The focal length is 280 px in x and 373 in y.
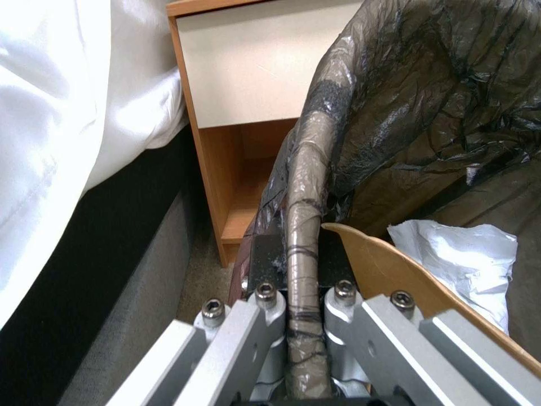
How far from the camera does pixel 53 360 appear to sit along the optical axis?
0.27m

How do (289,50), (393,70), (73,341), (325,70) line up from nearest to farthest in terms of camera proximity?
(325,70) → (393,70) → (73,341) → (289,50)

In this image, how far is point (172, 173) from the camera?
51.4 centimetres

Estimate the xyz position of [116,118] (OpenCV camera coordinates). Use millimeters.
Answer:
(-190, -81, 338)

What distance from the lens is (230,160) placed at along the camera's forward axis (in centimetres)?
68.3

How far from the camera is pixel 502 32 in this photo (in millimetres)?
152

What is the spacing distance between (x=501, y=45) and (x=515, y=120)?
48 mm

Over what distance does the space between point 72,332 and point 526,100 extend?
0.43 metres

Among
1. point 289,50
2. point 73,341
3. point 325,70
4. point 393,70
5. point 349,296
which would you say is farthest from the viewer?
point 289,50

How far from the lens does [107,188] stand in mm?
330

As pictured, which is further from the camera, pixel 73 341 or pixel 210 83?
pixel 210 83

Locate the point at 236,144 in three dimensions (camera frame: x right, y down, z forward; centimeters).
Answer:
(-8.8, -12.2, 73.5)

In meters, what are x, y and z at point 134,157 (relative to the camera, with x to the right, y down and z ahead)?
(-0.184, -0.049, 0.372)

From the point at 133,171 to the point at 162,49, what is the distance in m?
0.17

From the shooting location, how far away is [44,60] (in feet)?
0.64

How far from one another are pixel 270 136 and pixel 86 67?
62.5cm

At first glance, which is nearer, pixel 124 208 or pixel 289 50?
pixel 124 208

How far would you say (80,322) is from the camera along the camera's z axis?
30.6cm

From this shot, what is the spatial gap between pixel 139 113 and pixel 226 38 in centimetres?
16.9

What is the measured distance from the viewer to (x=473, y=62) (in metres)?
0.17

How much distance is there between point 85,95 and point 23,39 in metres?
0.04

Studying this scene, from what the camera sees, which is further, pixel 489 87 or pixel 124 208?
pixel 124 208

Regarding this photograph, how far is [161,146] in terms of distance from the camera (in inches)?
17.39
